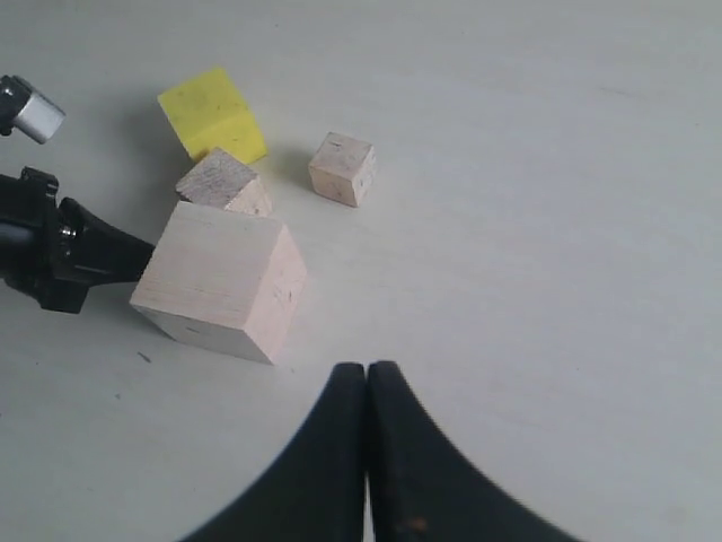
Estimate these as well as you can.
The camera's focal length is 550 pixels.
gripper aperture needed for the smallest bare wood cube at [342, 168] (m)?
0.053 meters
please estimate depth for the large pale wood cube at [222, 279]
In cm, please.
35.5 centimeters
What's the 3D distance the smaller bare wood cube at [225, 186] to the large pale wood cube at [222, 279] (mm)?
93 millimeters
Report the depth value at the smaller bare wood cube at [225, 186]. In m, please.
0.419 meters
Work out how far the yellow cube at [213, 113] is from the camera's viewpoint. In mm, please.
453 millimeters
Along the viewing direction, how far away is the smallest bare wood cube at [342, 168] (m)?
0.436 meters
